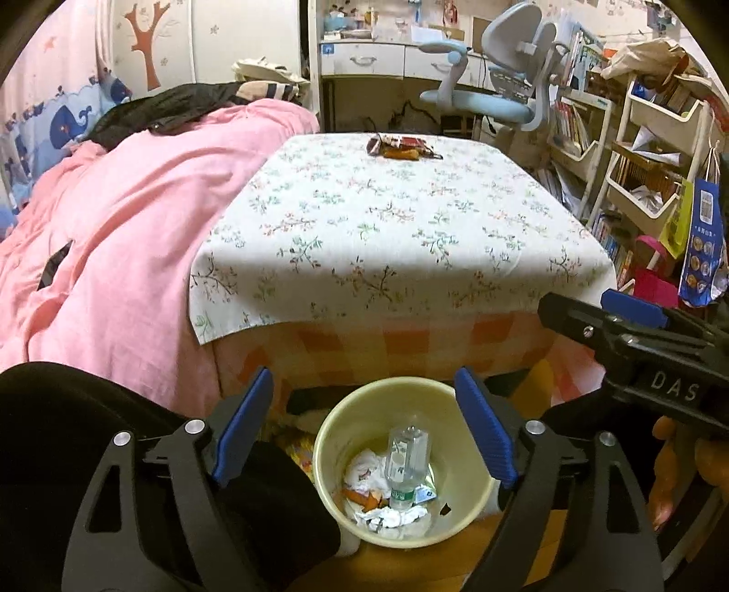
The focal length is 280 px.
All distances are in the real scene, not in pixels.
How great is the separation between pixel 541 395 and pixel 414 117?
1.785 meters

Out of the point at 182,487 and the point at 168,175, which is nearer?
the point at 182,487

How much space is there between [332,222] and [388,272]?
0.271 ft

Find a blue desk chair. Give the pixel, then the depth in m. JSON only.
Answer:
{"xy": [499, 99], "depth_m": 0.671}

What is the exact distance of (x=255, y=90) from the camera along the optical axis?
723 millimetres

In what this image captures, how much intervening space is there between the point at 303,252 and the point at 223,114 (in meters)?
0.721

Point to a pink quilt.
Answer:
(114,237)

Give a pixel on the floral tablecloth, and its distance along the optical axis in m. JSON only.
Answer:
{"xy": [387, 228], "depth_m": 0.278}

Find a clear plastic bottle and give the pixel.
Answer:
[406,460]

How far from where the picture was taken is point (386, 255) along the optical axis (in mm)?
254

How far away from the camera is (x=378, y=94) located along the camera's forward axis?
1525mm

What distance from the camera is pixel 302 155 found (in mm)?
472

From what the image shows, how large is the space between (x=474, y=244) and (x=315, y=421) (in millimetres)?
439

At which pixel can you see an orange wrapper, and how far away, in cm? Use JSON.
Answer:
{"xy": [365, 499], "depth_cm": 40.6}

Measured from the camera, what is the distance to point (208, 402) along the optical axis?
246 mm

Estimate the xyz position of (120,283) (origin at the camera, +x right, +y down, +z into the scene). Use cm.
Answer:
(-21.9, -1.2, 18.5)

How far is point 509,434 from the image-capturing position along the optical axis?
0.222ft

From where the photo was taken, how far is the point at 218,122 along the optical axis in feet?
2.047

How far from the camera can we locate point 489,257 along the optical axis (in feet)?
0.832

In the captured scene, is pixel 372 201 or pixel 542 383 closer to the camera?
pixel 372 201

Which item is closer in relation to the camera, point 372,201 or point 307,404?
point 372,201

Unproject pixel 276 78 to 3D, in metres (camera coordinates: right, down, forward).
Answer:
(-0.370, -0.937, 0.895)

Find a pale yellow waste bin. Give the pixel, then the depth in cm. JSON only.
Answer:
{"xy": [333, 419], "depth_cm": 30.4}
